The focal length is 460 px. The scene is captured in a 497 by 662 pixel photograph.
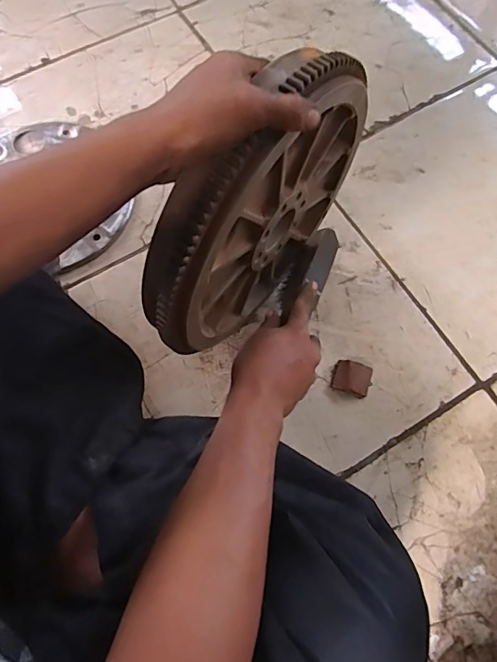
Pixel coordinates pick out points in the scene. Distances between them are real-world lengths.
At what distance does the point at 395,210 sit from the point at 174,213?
0.44 metres

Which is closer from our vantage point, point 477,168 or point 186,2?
point 477,168

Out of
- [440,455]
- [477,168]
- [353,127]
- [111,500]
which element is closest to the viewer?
[111,500]

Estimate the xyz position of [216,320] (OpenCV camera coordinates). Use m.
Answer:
(-0.035, -0.011, 0.501)

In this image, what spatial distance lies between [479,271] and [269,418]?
413 millimetres

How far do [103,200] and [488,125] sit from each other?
26.74 inches

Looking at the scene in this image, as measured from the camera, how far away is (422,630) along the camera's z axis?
32.8cm

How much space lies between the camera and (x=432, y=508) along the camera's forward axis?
1.789 feet

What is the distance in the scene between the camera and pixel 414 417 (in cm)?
58.0

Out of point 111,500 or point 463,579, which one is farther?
point 463,579

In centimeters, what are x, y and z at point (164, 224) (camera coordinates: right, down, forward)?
(-6.4, -8.1, 35.3)

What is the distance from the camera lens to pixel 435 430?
57.5 centimetres

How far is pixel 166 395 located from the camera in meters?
0.59

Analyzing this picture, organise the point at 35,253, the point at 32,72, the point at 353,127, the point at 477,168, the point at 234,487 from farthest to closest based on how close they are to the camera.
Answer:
1. the point at 32,72
2. the point at 477,168
3. the point at 353,127
4. the point at 234,487
5. the point at 35,253

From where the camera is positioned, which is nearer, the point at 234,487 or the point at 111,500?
the point at 234,487

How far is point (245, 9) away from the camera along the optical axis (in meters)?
0.85

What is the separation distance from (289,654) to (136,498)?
0.18 meters

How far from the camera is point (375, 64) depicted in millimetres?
767

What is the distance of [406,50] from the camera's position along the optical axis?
2.584 ft

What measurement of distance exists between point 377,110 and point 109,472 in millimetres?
661

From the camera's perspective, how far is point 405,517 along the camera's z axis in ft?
1.78

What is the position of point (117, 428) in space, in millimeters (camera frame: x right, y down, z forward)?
(-134, 99, 472)

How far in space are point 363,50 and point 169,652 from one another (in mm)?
874
